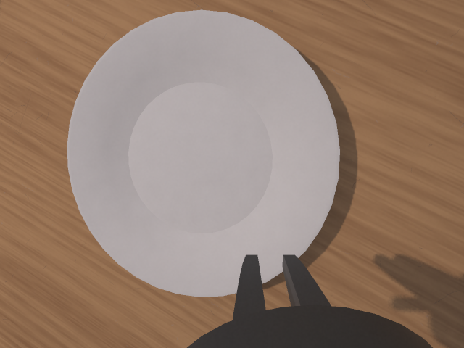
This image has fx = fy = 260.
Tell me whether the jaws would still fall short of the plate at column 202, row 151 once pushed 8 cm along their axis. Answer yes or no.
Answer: yes
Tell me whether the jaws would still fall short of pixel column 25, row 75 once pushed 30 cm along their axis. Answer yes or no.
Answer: no
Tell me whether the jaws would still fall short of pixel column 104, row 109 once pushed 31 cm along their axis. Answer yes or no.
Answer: no
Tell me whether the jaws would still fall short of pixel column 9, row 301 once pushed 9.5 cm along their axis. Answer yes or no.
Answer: yes
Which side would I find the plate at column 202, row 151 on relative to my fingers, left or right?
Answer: left
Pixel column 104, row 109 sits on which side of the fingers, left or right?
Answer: left
